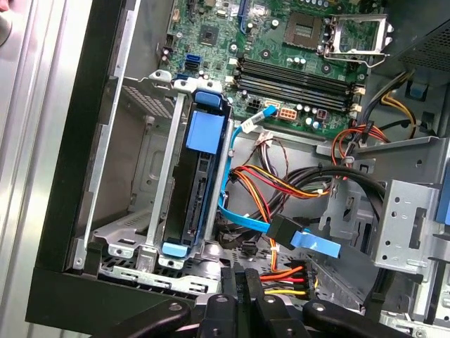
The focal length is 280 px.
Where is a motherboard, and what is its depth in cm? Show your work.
Position in the image: (260, 47)
Edges: (166, 44), (366, 71)
Span in pixels = √((366 − 166)² + (71 − 44)²) = 202 px
Physical span ≈ 24.1 cm
Depth = focal length × physical span / span in pixels = 280 × 24.1 / 202 = 33.4 cm
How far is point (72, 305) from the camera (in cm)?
17.4
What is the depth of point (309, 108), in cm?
32.5
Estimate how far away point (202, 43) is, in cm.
33.0
